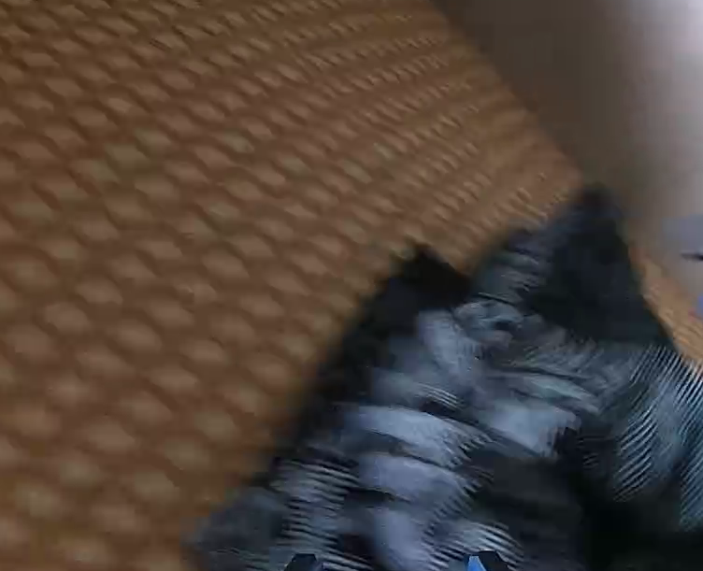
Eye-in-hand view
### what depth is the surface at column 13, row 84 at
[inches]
Its depth is about 9.5 in.

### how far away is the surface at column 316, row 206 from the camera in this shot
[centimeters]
Around 29.1 cm.

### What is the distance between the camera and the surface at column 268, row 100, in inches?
The surface at column 268, row 100 sits about 12.2 in away.

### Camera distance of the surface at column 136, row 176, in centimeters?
25.0 cm or so.

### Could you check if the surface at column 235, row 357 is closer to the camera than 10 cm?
No.

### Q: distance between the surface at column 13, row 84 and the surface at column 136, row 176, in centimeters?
6.5 cm

